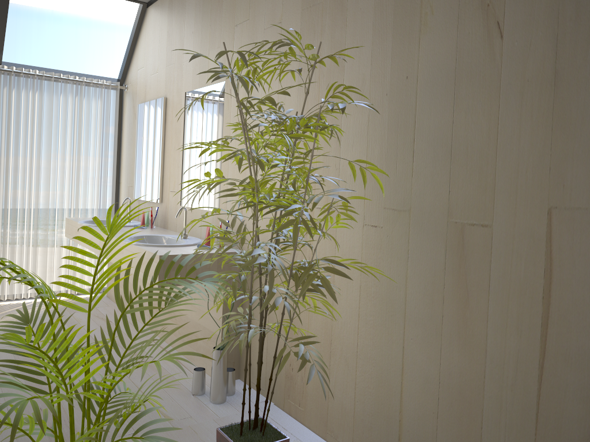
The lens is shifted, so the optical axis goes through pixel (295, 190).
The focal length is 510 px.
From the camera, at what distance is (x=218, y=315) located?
3033 millimetres

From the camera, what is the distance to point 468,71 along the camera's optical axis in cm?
181

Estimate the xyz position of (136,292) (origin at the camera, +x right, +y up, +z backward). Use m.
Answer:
(-0.48, -0.31, -1.54)

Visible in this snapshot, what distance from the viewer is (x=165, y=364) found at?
10.7 ft

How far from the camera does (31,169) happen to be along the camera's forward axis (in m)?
4.60

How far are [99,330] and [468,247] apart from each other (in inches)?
122

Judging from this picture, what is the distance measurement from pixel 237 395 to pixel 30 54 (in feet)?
44.4

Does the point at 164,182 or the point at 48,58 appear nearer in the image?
the point at 164,182

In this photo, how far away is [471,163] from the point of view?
179cm

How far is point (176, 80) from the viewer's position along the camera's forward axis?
4024 millimetres

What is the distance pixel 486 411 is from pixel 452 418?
0.50 ft

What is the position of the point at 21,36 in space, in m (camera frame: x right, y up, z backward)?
(-7.23, 4.07, -13.49)

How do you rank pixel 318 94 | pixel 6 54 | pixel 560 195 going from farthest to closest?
pixel 6 54 > pixel 318 94 > pixel 560 195

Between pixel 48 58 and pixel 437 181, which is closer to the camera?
pixel 437 181

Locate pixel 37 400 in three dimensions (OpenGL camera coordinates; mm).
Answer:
(-1346, -1100, -2663)

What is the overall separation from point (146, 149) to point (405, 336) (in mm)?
3152

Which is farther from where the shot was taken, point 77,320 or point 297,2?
point 77,320

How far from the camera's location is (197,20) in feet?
12.2

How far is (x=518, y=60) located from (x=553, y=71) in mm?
131

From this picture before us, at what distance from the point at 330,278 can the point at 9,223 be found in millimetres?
3468

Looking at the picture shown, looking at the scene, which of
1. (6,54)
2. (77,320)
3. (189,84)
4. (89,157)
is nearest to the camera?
(189,84)

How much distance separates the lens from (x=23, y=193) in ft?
15.0

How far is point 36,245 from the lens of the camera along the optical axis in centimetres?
465
